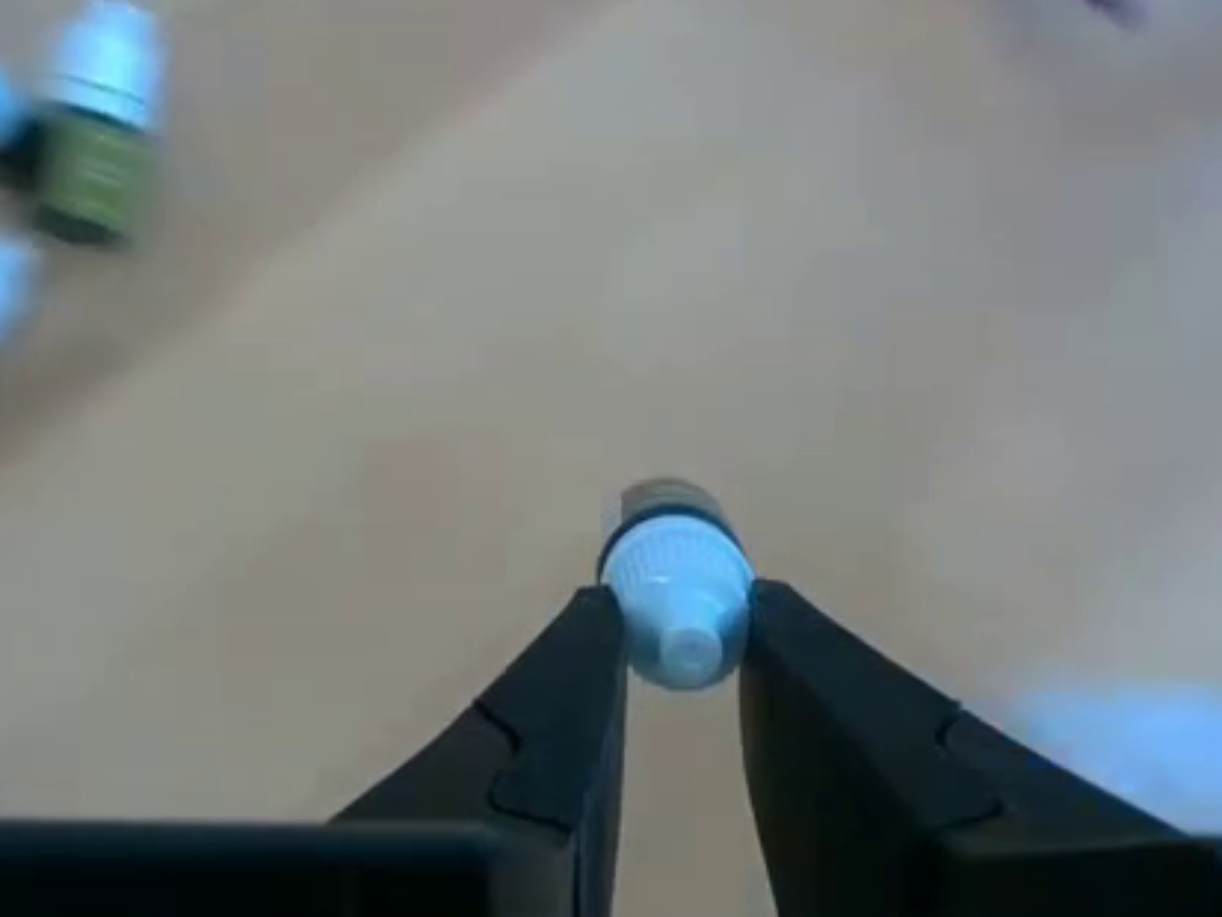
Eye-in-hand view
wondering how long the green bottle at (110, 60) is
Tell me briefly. About 49 mm, I think.
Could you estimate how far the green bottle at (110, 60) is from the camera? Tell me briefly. The camera is 186 mm from the green bottle at (110, 60).
